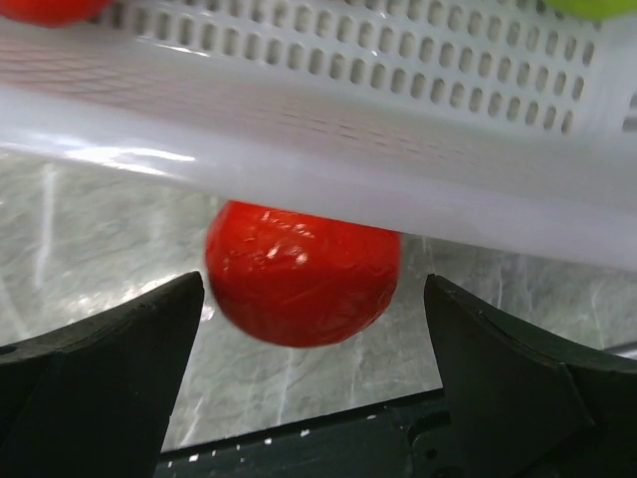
The camera sees the spot at pixel (618, 69) at a depth of eighteen centimetres.
The straight-line distance between the spot at pixel (8, 272) and the spot at pixel (618, 69) is thirty-one centimetres.
The distance from the spot at pixel (140, 43) to the spot at pixel (293, 263) is thirteen centimetres.
Comparing the spot at pixel (192, 235) and the spot at pixel (293, 263), the more distant object is the spot at pixel (192, 235).
Seen from the camera, the spot at pixel (8, 272) lies further off than the spot at pixel (192, 338) by about five centimetres.
From the viewpoint of this photo, the spot at pixel (614, 143) is nineteen centimetres away.
